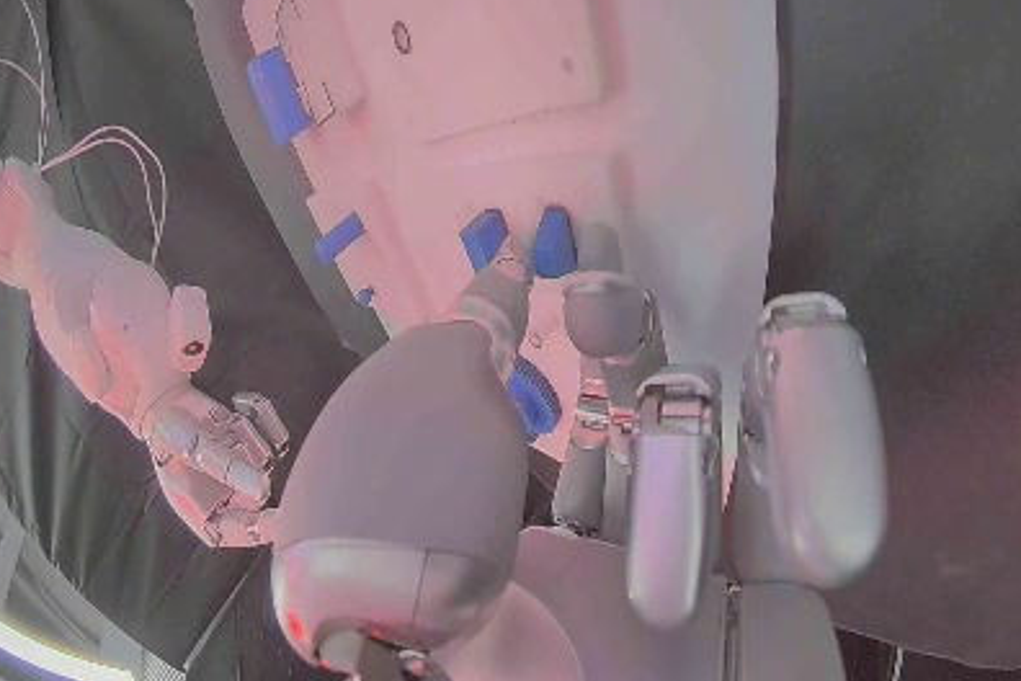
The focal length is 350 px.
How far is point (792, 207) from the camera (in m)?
0.09
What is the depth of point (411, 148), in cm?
17.6
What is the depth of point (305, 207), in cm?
39.2
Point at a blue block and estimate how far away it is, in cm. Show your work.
Pixel: (483, 238)
Edges: (468, 254), (504, 218)
Size in the image = sqrt((504 - 468)**2 + (254 - 218)**2) = 51 px
Actual size ~ 2.1 cm
Distance = focal length * actual size / size in the image = 350 * 2.1 / 51 = 14.4 cm
